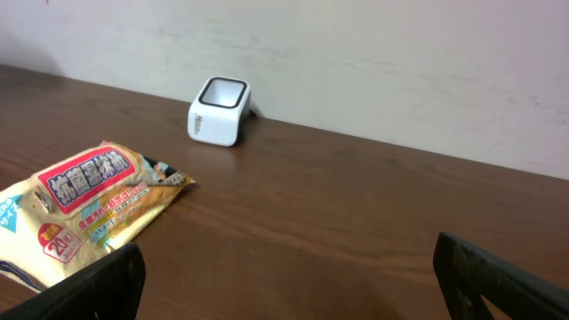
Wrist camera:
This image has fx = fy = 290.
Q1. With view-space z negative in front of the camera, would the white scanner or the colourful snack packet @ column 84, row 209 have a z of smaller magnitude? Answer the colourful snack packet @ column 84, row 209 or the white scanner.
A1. the colourful snack packet

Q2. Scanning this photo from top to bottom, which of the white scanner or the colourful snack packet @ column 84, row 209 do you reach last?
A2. the colourful snack packet

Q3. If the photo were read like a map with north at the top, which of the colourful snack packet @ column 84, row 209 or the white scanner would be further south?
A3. the colourful snack packet

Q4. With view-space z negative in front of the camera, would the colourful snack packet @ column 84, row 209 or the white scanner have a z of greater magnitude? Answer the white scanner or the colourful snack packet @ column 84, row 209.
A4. the white scanner

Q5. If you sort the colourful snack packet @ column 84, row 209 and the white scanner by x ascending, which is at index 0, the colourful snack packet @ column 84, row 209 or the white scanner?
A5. the colourful snack packet

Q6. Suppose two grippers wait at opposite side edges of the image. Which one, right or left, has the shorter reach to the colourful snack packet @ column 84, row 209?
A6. left

